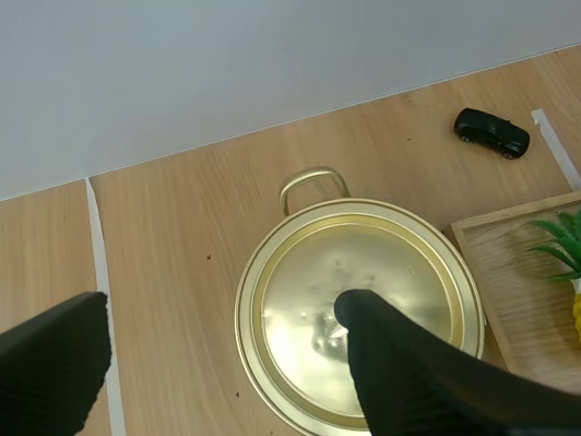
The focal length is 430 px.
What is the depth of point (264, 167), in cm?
42.6
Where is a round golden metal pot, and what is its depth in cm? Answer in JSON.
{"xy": [346, 243], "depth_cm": 32.0}
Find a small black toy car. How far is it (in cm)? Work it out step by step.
Location: (482, 128)
Edge pixels: (457, 119), (527, 147)
Span in pixels = √((527 - 457)² + (147 - 119)²) = 75 px
Real span ≈ 6.7 cm
Depth = focal length × real span / span in pixels = 430 × 6.7 / 75 = 38.4 cm
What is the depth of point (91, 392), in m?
0.103
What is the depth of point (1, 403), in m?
0.071
